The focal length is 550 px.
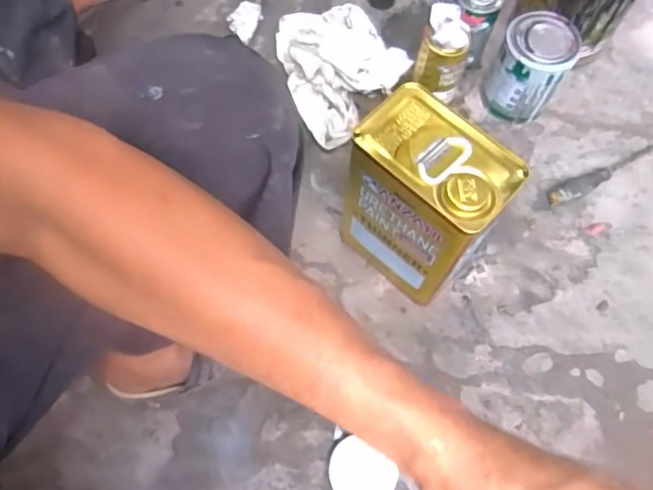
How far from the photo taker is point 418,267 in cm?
66.6

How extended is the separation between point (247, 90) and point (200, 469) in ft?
1.695

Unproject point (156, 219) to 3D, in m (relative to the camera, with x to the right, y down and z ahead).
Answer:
(-0.078, -0.012, 0.253)

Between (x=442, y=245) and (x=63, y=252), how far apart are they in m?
0.410

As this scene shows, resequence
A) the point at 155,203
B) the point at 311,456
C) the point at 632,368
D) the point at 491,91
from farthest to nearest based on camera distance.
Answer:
1. the point at 491,91
2. the point at 632,368
3. the point at 311,456
4. the point at 155,203

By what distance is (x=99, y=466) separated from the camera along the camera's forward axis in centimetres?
68.0

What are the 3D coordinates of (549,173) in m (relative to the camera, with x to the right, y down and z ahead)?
(0.336, -0.109, 0.837)

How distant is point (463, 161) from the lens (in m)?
0.568

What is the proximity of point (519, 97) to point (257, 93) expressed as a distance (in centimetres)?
61.2

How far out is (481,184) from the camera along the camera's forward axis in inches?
21.81

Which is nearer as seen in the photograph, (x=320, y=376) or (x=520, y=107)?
(x=320, y=376)

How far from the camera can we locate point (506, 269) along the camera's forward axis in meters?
0.783

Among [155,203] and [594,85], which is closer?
[155,203]

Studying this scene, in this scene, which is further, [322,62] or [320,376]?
[322,62]

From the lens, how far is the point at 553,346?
29.15 inches

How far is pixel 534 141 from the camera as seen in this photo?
0.865 m

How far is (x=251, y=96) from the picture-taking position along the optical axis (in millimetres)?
325

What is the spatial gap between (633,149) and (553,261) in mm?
242

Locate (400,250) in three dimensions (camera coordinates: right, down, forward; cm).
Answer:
(8.9, 0.6, 66.9)

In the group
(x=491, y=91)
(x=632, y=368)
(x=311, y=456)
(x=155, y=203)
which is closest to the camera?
(x=155, y=203)

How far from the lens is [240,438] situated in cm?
67.3

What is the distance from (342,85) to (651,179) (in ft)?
1.618

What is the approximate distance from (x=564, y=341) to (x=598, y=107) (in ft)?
1.310
